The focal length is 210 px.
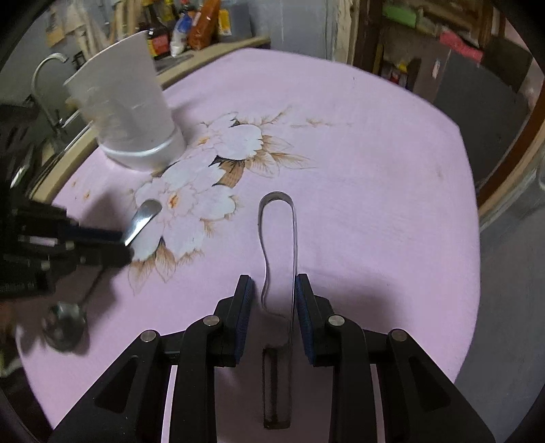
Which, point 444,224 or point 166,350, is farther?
point 444,224

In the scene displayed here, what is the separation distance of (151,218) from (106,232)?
41 mm

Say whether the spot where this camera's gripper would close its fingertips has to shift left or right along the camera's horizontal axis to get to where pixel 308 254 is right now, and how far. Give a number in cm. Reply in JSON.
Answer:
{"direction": "right", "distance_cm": 2.2}

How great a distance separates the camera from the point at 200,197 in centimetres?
15.3

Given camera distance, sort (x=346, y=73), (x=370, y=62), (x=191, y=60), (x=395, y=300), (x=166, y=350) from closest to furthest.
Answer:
(x=166, y=350) < (x=395, y=300) < (x=346, y=73) < (x=191, y=60) < (x=370, y=62)

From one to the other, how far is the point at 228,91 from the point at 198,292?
250mm

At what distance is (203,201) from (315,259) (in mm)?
91

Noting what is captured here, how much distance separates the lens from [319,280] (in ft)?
0.391

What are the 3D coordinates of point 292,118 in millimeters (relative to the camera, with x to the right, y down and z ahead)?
(23, -111, 193)

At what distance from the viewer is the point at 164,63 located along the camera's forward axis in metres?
0.410

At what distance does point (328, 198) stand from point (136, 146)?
0.174 metres

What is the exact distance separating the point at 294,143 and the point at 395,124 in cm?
13.2

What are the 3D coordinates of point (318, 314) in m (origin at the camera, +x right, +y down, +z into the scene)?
(0.021, 0.037, 0.084)

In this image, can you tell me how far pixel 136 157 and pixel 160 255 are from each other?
0.348 feet

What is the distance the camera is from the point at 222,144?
180 millimetres

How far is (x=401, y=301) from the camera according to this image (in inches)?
4.20

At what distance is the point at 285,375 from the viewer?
0.094 metres

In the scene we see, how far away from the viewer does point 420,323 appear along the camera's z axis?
97 mm

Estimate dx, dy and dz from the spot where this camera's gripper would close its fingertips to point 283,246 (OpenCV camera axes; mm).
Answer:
(7, -24, 2)

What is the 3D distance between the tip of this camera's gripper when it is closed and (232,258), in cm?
3.0

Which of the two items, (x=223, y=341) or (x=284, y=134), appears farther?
(x=284, y=134)

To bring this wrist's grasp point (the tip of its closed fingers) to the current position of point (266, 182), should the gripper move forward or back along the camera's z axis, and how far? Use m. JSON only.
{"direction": "forward", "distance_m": 0.028}

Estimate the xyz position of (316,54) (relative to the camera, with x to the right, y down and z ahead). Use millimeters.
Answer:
(137, -512, 451)

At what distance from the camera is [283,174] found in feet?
0.524

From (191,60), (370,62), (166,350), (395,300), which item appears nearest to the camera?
(166,350)

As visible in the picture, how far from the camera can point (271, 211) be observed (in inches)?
5.67
